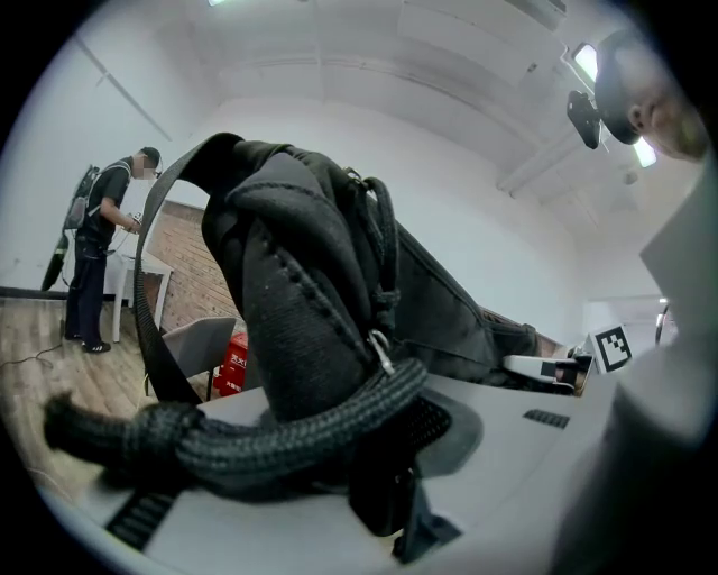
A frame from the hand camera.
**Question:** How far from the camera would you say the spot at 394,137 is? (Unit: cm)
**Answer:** 124.5

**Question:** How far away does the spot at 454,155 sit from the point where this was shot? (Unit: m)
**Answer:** 1.277

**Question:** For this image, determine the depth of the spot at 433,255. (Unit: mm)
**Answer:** 1203

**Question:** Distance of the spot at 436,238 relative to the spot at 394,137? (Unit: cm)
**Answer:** 104.0

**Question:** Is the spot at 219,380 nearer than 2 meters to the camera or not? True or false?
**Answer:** true

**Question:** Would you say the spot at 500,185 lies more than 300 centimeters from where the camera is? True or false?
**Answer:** false

